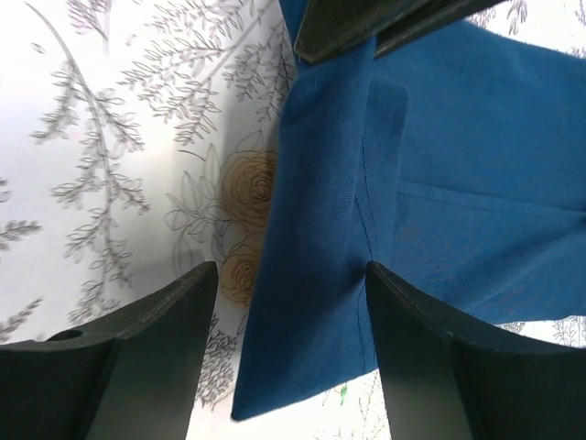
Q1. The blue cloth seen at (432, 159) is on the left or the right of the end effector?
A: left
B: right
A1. B

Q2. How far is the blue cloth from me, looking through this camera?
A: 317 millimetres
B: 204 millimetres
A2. B

